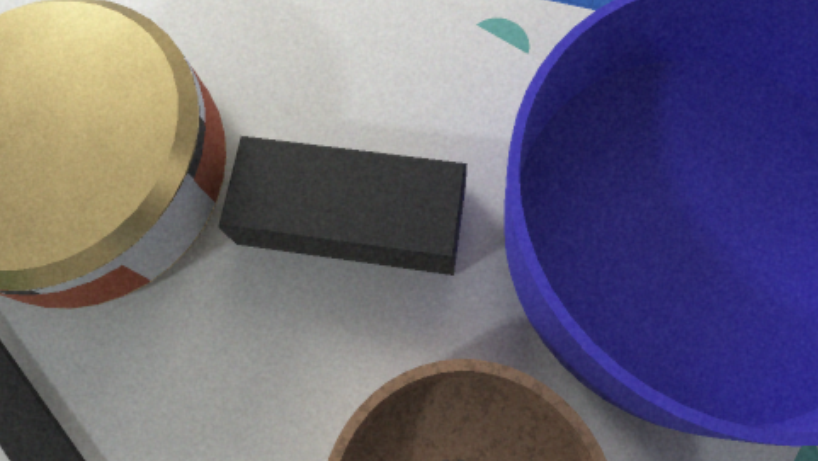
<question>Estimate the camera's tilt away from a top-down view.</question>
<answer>16°.</answer>
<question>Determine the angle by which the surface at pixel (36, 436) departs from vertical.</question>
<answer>90°.</answer>
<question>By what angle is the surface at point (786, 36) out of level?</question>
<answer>87°.</answer>
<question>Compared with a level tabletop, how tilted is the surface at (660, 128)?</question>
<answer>0°.</answer>
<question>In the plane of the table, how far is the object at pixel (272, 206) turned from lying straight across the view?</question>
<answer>9°.</answer>
